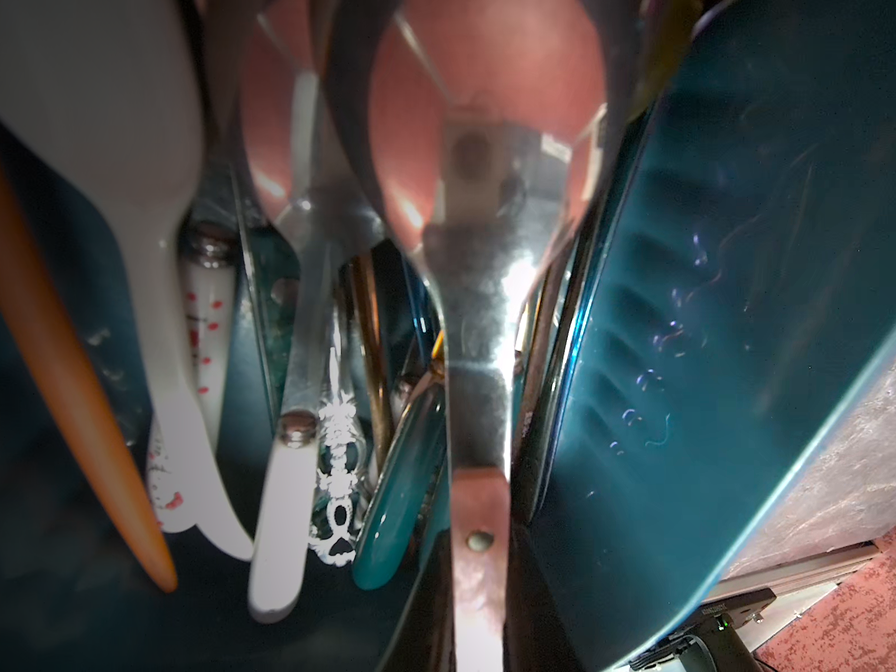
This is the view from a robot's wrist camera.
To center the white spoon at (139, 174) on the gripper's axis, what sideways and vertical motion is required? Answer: Left: 5.9 cm and up: 8.2 cm.
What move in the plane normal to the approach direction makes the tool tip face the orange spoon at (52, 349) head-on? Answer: Left: 8.3 cm and up: 5.3 cm.
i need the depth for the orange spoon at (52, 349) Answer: About 7.3 cm.
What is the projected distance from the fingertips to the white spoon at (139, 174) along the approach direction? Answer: About 0.8 cm.
